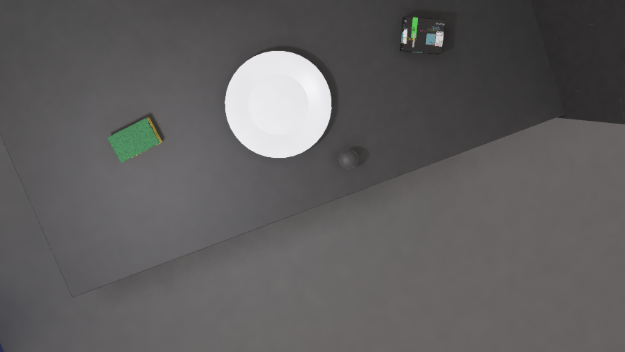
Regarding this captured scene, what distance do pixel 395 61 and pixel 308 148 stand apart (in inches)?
10.65

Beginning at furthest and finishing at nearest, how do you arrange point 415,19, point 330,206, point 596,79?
point 330,206, point 415,19, point 596,79

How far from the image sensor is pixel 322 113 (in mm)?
1381

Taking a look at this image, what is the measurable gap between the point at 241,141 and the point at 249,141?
0.02m

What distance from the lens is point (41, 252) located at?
216.0 centimetres

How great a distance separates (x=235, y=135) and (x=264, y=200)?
0.529 ft

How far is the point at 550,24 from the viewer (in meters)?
1.34

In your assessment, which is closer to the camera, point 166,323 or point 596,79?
point 596,79

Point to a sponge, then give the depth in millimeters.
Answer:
(134,140), 1348 millimeters

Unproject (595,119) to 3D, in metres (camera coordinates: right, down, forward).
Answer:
(0.578, -0.115, 1.296)

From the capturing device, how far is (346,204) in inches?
86.46

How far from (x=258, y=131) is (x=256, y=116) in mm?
34

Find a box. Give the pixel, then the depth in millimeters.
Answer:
(422, 35), 1358 millimeters

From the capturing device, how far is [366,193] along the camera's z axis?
2195 mm

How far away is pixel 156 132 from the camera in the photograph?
137.3cm

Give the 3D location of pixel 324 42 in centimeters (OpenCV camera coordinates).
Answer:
(2.6, -29.0, 137.6)

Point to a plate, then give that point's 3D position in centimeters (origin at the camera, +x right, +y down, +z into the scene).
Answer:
(277, 104), at (-7.5, -15.6, 138.5)

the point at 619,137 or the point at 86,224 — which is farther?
the point at 619,137

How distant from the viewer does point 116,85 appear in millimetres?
1364

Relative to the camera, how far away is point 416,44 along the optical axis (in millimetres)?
1360
